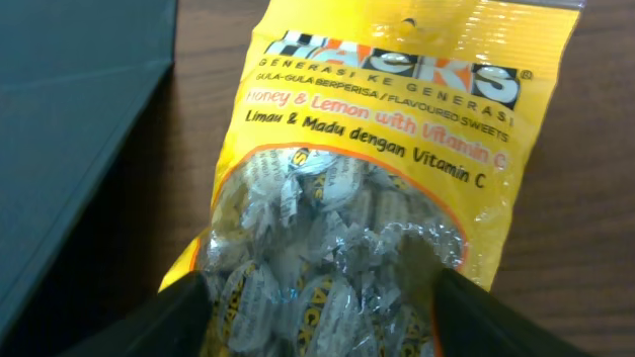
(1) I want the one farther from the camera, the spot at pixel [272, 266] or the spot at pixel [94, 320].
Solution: Looking at the spot at pixel [272, 266] and the spot at pixel [94, 320], the one further back is the spot at pixel [94, 320].
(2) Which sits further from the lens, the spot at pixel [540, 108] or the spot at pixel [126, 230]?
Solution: Of the spot at pixel [126, 230] and the spot at pixel [540, 108], the one with the larger depth is the spot at pixel [126, 230].
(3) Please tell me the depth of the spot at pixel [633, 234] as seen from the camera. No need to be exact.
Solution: Seen from the camera, the spot at pixel [633, 234] lies at a depth of 110 millimeters.
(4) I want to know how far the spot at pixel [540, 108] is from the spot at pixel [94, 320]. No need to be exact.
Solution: Measured in 3D, the distance from the spot at pixel [540, 108] to the spot at pixel [94, 320] is 184 millimeters.
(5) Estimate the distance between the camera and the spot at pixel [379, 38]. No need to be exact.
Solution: From the look of it, the spot at pixel [379, 38] is 122 millimeters from the camera.
